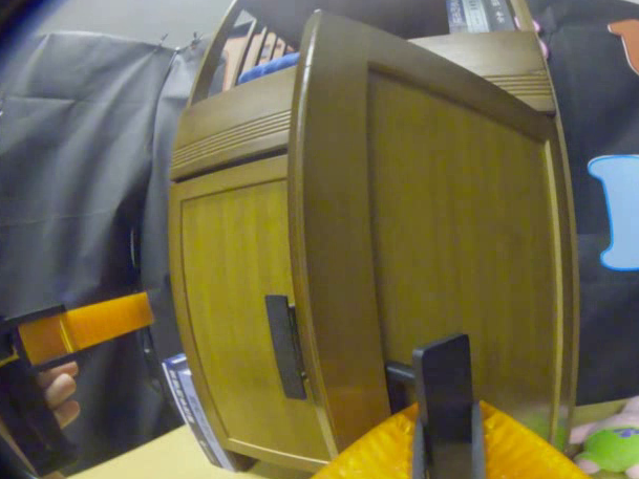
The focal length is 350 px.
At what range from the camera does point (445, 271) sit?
153 millimetres

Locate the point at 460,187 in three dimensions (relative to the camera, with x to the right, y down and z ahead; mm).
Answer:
(72, -33, 163)

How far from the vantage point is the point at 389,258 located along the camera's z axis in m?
0.14

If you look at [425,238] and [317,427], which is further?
[317,427]

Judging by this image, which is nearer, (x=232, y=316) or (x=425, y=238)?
(x=425, y=238)

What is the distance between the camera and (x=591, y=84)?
0.40 meters

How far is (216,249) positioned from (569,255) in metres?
0.34

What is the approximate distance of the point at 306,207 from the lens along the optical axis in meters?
0.12

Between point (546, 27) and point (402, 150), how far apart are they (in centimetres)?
66.8

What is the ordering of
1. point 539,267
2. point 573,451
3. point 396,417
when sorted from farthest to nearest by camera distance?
point 573,451 > point 539,267 > point 396,417

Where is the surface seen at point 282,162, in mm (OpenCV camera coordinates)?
(-40, -83, 320)

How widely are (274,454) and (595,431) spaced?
0.43m

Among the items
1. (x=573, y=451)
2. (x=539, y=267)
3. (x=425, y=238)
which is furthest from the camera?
(x=573, y=451)

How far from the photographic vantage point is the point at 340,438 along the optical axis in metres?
0.11

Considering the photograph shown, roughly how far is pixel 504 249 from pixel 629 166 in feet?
1.53

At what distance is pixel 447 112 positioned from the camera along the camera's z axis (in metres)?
0.16

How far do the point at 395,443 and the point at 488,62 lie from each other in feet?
1.05

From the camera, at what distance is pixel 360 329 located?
0.420 feet

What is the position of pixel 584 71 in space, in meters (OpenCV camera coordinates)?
(0.449, -0.394, 0.408)

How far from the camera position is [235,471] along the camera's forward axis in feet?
1.35

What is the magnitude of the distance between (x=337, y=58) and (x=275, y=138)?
0.20 meters

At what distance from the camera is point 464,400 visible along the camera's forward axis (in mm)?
105

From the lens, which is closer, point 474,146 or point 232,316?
point 474,146
